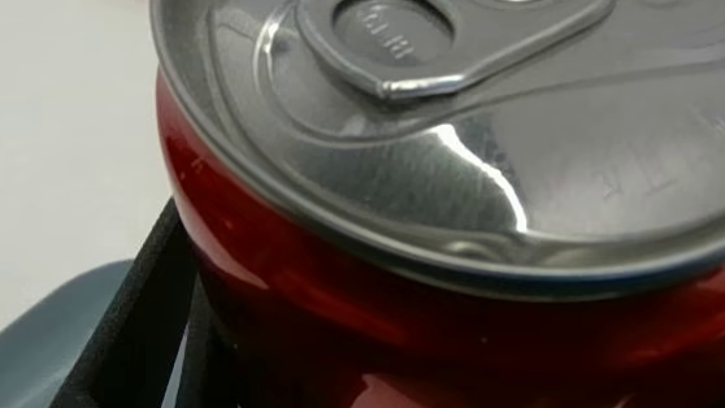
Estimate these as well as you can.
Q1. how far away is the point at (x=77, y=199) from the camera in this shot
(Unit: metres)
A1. ~0.374 metres.

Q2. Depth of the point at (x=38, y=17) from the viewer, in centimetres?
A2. ~46.7 centimetres.

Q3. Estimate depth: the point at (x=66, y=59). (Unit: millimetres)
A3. ~441 millimetres.

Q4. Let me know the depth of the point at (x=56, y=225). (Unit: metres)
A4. ~0.363 metres.

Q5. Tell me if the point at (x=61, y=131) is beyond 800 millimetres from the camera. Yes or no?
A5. No.

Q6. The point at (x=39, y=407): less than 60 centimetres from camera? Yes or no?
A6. Yes.

